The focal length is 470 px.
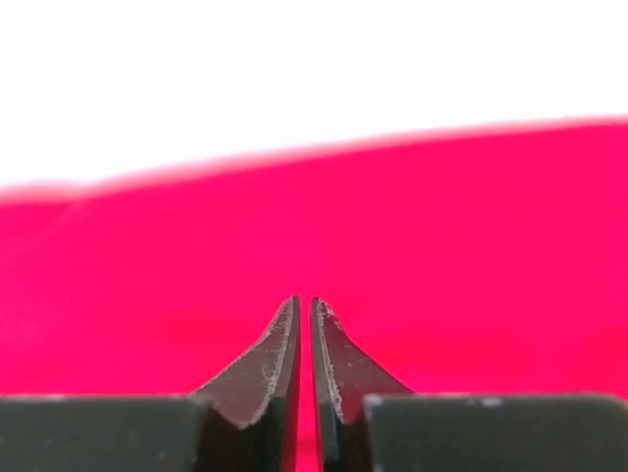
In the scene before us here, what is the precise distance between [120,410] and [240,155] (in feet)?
0.554

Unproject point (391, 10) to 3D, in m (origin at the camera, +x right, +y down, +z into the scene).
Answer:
(0.031, -0.090, 0.189)

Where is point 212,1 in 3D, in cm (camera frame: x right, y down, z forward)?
(-4.1, -9.4, 19.0)

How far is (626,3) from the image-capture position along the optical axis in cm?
18.7

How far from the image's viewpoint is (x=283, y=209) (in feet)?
0.556

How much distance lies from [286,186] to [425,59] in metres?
0.078

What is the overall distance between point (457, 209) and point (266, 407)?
0.112 m

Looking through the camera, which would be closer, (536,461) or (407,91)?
(536,461)

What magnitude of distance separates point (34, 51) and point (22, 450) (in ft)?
0.681

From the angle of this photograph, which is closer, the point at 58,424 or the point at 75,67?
the point at 58,424

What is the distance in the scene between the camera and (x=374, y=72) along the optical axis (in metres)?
0.191

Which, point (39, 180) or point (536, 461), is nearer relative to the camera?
point (536, 461)

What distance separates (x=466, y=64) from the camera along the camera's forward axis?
0.190 meters

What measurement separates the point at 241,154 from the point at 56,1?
0.317 ft

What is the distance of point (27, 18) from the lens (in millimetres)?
191

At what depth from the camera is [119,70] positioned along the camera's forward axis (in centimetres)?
19.3

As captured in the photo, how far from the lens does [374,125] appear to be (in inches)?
7.61

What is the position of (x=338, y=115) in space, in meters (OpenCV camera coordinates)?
(0.010, -0.049, 0.193)

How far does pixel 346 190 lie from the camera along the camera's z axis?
0.170 metres

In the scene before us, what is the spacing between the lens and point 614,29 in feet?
0.618

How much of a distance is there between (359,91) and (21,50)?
0.140 metres
